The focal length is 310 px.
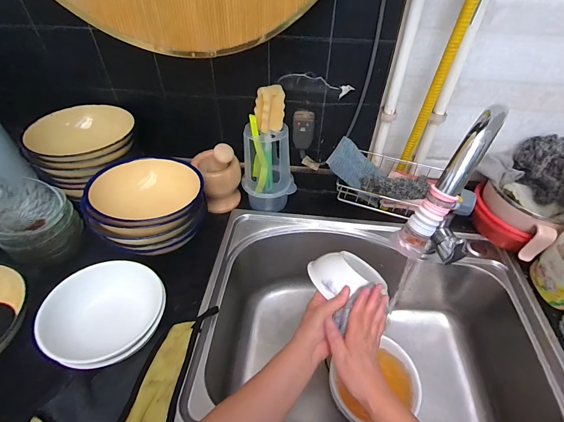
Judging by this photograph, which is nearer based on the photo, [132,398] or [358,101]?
[132,398]

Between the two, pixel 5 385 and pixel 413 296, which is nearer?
pixel 5 385

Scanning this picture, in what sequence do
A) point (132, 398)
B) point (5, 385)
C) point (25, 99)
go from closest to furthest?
point (132, 398)
point (5, 385)
point (25, 99)

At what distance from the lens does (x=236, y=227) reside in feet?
2.146

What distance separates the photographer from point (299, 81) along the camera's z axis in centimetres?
58.2

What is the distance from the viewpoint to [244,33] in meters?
0.434

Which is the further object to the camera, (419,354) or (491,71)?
(419,354)

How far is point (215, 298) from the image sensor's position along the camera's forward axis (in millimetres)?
542

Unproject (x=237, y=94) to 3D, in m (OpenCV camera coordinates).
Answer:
(-0.091, -0.236, 0.624)

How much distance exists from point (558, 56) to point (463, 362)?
22.60 inches

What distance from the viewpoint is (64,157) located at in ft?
1.712

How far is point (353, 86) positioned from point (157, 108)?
1.308ft

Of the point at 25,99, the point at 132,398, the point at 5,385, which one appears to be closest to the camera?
the point at 132,398

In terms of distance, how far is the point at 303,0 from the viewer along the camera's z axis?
1.351 feet

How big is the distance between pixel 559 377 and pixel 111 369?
0.656 metres

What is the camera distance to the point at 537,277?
557mm

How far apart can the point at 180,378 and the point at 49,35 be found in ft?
2.200

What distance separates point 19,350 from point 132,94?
0.490 meters

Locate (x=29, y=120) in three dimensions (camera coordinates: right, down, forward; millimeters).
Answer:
(-490, -176, 598)

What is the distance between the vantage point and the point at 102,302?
49.9 cm

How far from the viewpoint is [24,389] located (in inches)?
19.44

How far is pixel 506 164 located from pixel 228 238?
1.862 ft

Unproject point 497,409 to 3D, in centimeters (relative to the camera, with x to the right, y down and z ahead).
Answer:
(37.6, 34.6, 53.5)
